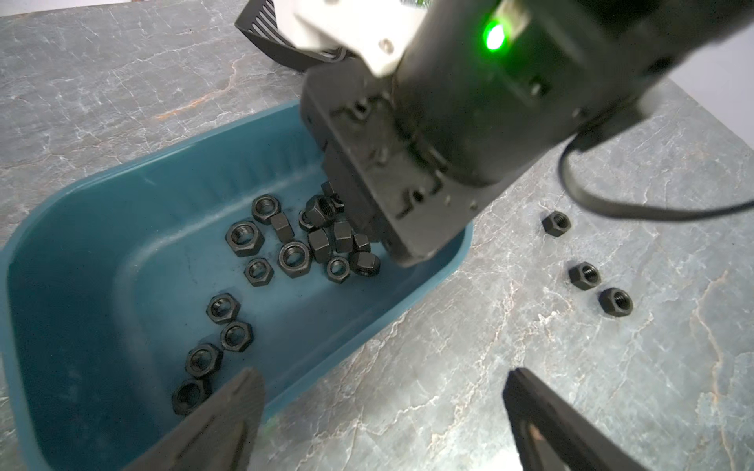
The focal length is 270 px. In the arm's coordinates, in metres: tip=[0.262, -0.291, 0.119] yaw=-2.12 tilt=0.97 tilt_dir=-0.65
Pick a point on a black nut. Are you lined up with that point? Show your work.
Black nut: pixel (585, 277)
Going straight down, the gripper lands at: (358, 382)
Offset right in the picture: about 0.207 m
Offset up in the picture: about 0.080 m
Picture right, in the arm's axes = (cos(yaw), sin(yaw)) = (cos(-2.12), sin(-2.12)) = (-0.522, -0.853)
Picture up, in the arm's axes = (-sin(yaw), cos(yaw)) = (0.853, -0.522)
Move = offset right * picture right + offset up * picture up = 0.207 * (-0.522, -0.853) + 0.080 * (0.853, -0.522) = (-0.040, -0.218) m
Target = tip + move = (0.262, -0.291) + (-0.040, -0.218) = (0.222, -0.509) m
Distance to move = sqrt((-0.040)^2 + (-0.218)^2) = 0.222 m
Lined up (within 0.02 m)? 0.222 >= 0.02, so no
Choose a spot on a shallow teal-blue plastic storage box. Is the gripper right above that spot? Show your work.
Shallow teal-blue plastic storage box: pixel (119, 259)
Going straight down, the gripper lands at: (358, 382)
Offset right in the picture: about -0.173 m
Offset up in the picture: about 0.072 m
Picture right, in the arm's axes = (cos(yaw), sin(yaw)) = (cos(-2.12), sin(-2.12)) = (-0.522, -0.853)
Picture up, in the arm's axes = (-sin(yaw), cos(yaw)) = (0.853, -0.522)
Move = offset right * picture right + offset up * picture up = -0.173 * (-0.522, -0.853) + 0.072 * (0.853, -0.522) = (0.152, 0.110) m
Target = tip + move = (0.262, -0.291) + (0.152, 0.110) = (0.414, -0.181) m
Distance to move = sqrt(0.152^2 + 0.110^2) = 0.188 m
Lined up (within 0.02 m)? 0.188 >= 0.02, so no
